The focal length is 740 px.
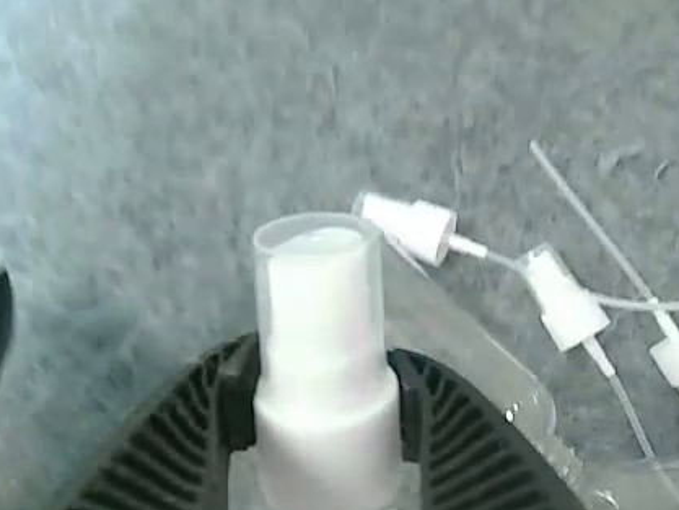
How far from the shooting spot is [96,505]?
0.092m

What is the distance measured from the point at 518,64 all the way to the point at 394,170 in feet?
0.252

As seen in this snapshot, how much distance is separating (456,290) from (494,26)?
0.422 feet

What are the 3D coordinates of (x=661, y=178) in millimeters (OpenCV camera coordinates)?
(141, -34, 321)

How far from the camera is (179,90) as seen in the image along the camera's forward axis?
0.355 meters

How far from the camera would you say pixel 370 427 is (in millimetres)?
116

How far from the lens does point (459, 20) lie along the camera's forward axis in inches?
13.79

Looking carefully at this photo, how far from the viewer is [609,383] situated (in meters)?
0.303

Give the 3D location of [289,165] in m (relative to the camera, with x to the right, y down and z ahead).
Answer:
(-0.023, -0.041, 0.340)

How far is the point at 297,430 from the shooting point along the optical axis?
0.377ft

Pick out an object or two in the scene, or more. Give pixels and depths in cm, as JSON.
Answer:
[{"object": "grey worktop", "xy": [165, 49], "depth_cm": 36.3}]

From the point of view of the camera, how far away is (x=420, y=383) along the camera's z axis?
120 mm

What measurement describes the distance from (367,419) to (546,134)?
0.809 ft

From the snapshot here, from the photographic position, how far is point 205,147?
0.346 m

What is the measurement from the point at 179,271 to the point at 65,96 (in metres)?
0.107
